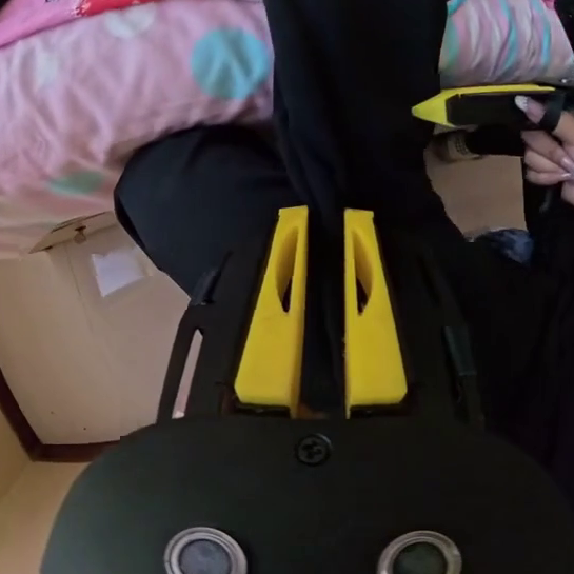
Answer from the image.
Q: How much further from the camera does the spot at pixel (363, 355) appear to be than the spot at pixel (391, 470)? [centimetres]
A: 2.4 cm
Q: The spot at pixel (238, 146) is how far from the camera? [centimetres]
A: 22.6 cm
Q: For this image, determine the depth of the spot at pixel (408, 373). [centimetres]
A: 6.9 cm
